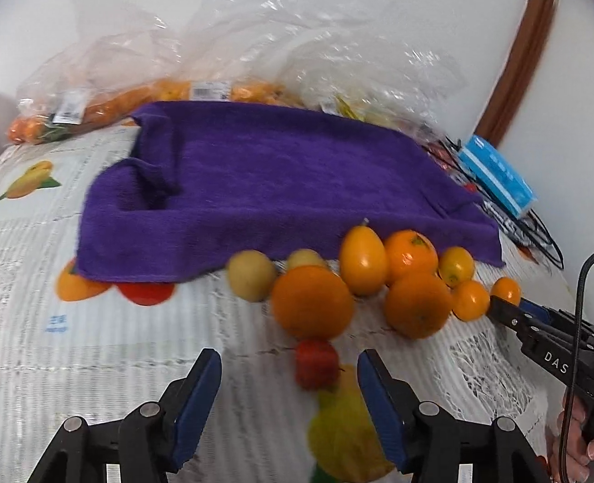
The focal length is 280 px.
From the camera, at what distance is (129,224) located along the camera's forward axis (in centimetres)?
12.6

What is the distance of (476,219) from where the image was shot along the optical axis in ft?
0.843

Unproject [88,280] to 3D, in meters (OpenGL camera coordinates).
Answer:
(-0.125, -0.019, -0.132)

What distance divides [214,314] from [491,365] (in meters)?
0.202

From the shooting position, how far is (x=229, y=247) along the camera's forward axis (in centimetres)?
15.4

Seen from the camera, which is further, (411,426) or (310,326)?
(310,326)

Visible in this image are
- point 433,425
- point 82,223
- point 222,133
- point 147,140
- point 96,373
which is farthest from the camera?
point 222,133

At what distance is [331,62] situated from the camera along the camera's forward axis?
0.309 m

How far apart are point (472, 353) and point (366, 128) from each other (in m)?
0.300

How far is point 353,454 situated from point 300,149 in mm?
286

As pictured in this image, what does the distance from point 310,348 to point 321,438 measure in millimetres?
44

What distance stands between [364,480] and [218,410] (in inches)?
3.00

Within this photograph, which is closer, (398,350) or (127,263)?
(127,263)

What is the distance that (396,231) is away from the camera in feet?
0.620

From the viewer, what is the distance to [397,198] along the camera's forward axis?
283mm

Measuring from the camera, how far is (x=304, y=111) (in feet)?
1.040

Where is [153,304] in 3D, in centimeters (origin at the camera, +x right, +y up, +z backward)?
(-7.8, -3.2, -13.5)

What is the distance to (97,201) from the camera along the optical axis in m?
0.128

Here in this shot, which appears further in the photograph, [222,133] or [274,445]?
[222,133]

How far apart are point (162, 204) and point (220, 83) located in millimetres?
235

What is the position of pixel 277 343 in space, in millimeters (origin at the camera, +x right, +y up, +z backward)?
(-10, -53, -138)

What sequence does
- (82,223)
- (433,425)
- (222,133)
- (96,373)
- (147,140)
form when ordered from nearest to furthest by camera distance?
(433,425) → (96,373) → (82,223) → (147,140) → (222,133)

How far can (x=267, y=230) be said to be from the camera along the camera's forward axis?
15.7 cm
